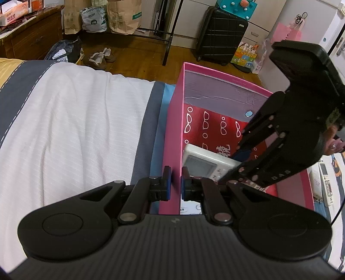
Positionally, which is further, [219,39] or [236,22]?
[219,39]

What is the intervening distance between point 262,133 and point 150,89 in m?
0.25

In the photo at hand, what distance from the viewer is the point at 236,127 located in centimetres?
32.1

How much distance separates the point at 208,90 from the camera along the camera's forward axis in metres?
0.28

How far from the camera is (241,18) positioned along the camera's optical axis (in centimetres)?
101.4

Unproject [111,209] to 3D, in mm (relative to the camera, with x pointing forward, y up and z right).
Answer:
(66, -36, -30)

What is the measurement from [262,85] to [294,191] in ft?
5.20

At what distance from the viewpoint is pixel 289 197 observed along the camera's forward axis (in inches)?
7.85

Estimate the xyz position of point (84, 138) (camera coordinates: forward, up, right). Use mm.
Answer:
(246, -9, -152)

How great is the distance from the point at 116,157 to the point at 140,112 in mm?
106

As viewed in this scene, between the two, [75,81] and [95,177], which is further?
[75,81]

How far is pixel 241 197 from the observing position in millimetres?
72

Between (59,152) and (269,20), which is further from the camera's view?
(269,20)

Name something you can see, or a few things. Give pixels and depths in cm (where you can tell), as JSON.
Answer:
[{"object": "black suitcase", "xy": [220, 35], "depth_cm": 114.2}, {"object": "held remote", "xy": [205, 164], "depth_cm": 20.0}, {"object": "pink box", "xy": [172, 129]}]

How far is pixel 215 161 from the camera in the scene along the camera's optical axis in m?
0.20

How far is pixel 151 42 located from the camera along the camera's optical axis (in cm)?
137.1

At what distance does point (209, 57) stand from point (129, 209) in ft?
4.95

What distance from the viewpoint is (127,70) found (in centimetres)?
105.0
